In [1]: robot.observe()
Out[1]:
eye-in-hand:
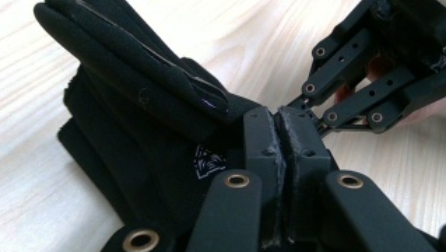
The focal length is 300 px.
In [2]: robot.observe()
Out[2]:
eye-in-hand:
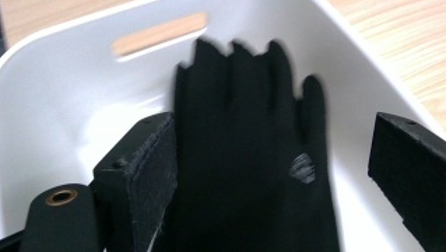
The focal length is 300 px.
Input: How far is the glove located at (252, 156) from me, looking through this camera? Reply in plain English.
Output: Depth: 218 mm.
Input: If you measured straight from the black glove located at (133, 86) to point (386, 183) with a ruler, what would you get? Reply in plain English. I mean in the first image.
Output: Around 189 mm.
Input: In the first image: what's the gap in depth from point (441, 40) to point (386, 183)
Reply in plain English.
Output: About 85 mm.
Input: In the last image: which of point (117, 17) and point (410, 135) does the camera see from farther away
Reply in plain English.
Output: Point (117, 17) is further away.
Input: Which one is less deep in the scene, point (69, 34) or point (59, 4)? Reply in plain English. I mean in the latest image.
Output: It looks like point (69, 34) is nearer.
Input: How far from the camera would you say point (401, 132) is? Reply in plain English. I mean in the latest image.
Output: The camera is 81 mm from point (401, 132).
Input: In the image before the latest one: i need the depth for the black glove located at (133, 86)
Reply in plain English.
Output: Its depth is about 114 mm.
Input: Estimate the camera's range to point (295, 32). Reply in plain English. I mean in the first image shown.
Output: About 279 mm.
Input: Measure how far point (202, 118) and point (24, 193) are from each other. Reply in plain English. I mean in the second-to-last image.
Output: I get 96 mm.
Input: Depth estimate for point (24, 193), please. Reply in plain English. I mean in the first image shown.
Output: Somewhere near 153 mm.
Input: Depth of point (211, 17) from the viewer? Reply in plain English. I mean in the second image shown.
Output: Looks like 222 mm.
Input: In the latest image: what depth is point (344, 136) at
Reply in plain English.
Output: Close to 229 mm.
